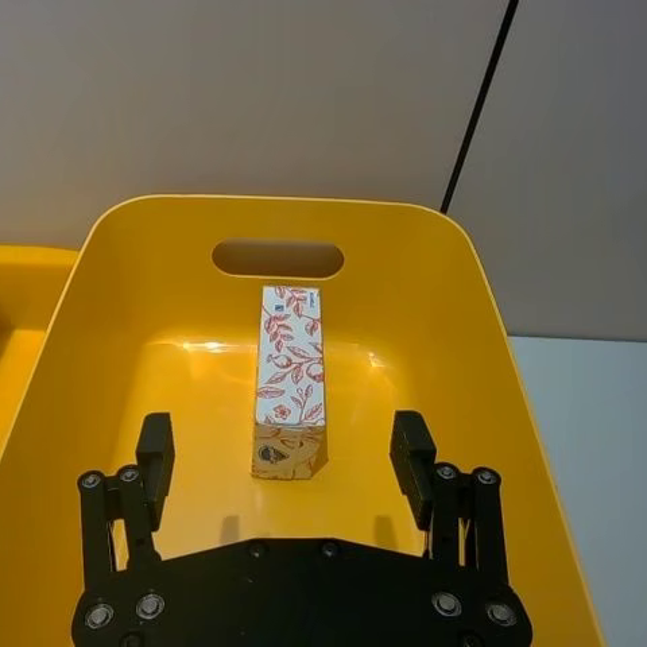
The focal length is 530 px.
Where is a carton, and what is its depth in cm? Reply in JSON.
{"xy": [291, 450], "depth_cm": 28.3}
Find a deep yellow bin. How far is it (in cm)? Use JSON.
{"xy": [154, 333], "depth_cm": 37.0}
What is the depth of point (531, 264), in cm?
33.7
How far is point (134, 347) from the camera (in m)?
0.36
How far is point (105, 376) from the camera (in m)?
0.31
